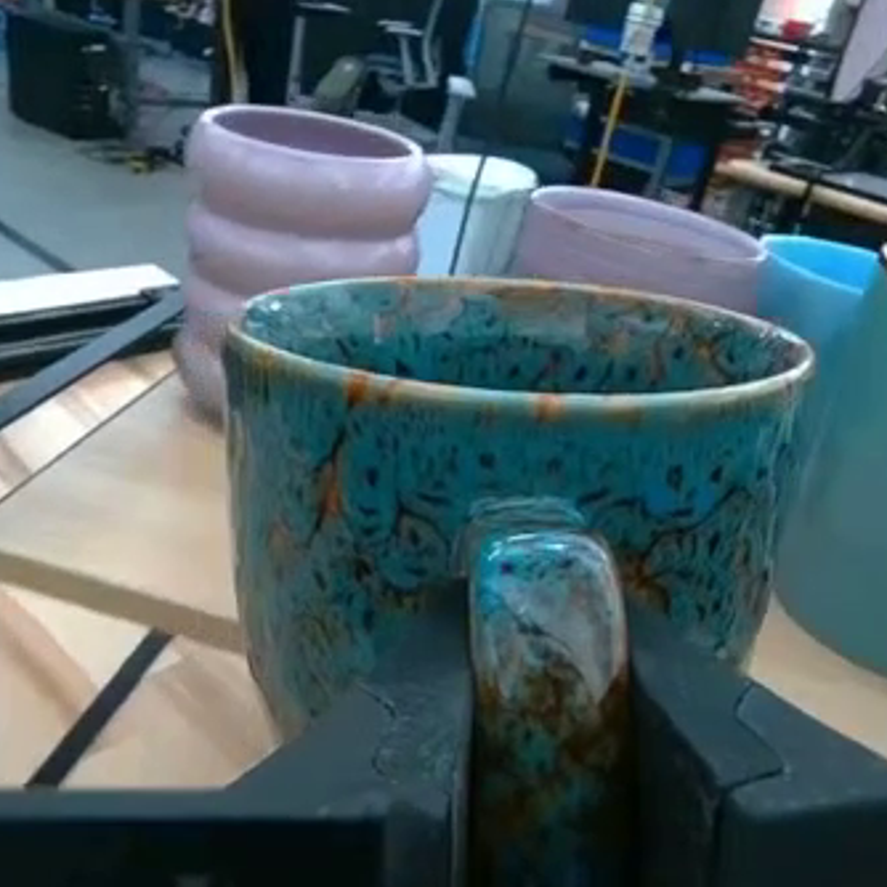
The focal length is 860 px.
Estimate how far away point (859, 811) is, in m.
0.046
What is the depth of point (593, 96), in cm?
289.3
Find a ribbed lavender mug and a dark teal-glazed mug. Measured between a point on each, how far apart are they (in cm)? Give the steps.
Ribbed lavender mug: pixel (604, 237), depth ≈ 28.8 cm
Dark teal-glazed mug: pixel (508, 436), depth ≈ 10.0 cm
Gap across the image ≈ 8.4 cm
Depth gap = 28.8 - 10.0 = 18.8 cm
Straight-line distance = sqrt(gap across the image^2 + depth gap^2) = sqrt(8.4^2 + 18.8^2) = 20.6 cm
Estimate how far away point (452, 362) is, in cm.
18.1
